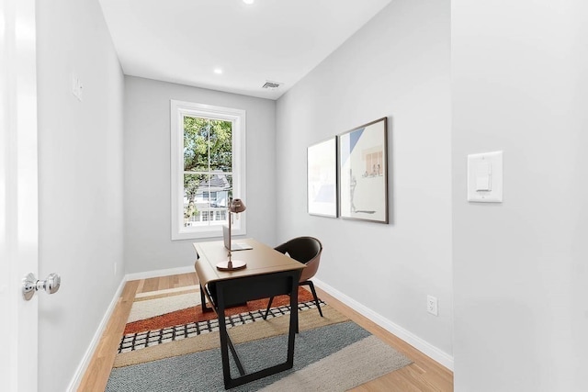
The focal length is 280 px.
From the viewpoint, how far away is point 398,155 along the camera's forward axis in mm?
2320

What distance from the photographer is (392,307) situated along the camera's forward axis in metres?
2.39

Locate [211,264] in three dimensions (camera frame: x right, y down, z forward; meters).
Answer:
(-0.57, 0.48, 1.96)

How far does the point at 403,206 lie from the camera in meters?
2.28

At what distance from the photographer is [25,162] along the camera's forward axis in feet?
2.61

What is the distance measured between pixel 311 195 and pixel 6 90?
10.0 ft

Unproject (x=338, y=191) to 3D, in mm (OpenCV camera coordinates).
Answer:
(489, -50, 3074)

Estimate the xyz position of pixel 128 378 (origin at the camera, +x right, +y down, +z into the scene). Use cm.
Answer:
(-107, 118, 181)

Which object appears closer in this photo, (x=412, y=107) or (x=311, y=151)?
(x=412, y=107)

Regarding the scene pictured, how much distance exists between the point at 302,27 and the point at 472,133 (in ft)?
7.99

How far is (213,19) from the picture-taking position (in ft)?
8.50

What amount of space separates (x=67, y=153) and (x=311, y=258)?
202cm

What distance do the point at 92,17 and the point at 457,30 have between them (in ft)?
8.67

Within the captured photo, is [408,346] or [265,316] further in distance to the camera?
[265,316]

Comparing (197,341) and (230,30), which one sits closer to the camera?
(197,341)

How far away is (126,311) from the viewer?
2830 mm

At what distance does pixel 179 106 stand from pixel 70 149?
263 centimetres

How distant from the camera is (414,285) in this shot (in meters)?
2.18

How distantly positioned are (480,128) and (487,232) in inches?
11.1

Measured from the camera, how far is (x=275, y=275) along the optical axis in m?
1.83

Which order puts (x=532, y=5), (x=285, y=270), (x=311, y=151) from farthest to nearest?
(x=311, y=151)
(x=285, y=270)
(x=532, y=5)

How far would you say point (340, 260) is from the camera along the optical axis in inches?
122

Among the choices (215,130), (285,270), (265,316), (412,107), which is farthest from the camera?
(215,130)
